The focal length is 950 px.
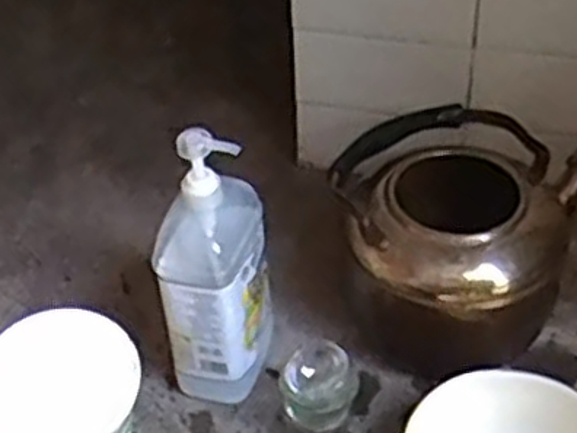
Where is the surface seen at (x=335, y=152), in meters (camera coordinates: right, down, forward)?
(0.057, -0.077, 1.162)

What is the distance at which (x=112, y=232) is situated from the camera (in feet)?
3.70

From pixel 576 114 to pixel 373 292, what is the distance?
0.980ft

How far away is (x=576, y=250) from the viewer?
1064 mm

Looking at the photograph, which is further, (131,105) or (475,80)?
(131,105)

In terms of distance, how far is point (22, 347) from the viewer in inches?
32.02

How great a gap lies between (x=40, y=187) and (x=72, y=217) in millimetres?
84

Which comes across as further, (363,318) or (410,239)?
(363,318)

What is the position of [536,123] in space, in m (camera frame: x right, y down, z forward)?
(0.268, -0.100, 1.059)

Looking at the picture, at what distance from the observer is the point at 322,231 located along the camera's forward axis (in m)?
1.13

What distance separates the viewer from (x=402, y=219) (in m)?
0.87

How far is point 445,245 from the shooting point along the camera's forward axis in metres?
0.86

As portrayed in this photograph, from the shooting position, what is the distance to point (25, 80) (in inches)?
54.76

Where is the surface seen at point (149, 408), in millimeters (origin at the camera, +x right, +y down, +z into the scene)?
(-139, 192, 935)

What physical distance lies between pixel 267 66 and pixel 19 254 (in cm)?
40.7

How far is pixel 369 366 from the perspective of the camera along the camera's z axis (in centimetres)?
96.0

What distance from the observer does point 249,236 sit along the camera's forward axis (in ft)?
2.84

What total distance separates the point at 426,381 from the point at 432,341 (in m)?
0.04

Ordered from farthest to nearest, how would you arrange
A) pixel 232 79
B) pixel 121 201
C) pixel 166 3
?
pixel 166 3
pixel 232 79
pixel 121 201

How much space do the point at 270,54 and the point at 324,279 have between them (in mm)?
349

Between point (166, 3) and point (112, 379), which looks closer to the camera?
point (112, 379)

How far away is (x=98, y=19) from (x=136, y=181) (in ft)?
1.40

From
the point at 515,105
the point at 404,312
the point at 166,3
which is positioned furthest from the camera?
the point at 166,3
